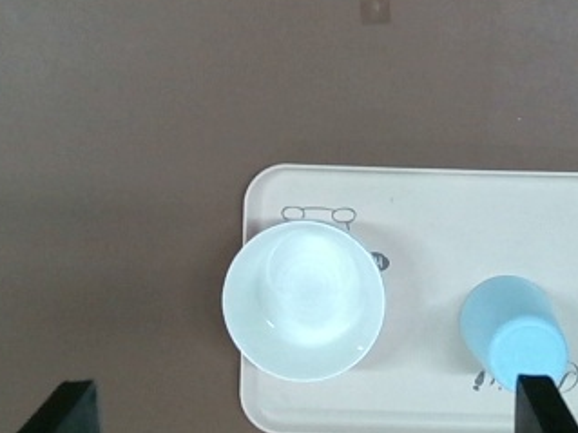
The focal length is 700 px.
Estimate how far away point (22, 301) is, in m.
0.574
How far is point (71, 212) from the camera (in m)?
0.571
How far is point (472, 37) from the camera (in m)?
0.564
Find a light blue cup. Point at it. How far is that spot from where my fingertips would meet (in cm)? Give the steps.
Where the fingertips would meet: pixel (311, 391), depth ≈ 16.4 cm
Light blue cup: pixel (508, 325), depth ≈ 48.6 cm
Ahead = object depth − fingertip depth = 48.6 − 16.4 = 32.2 cm
Right of the fingertips ≈ 11.6 cm
Down from the fingertips ≈ 7.6 cm
Total distance = √(ahead² + right² + down²) = √(32.2² + 11.6² + 7.6²) = 35.1 cm
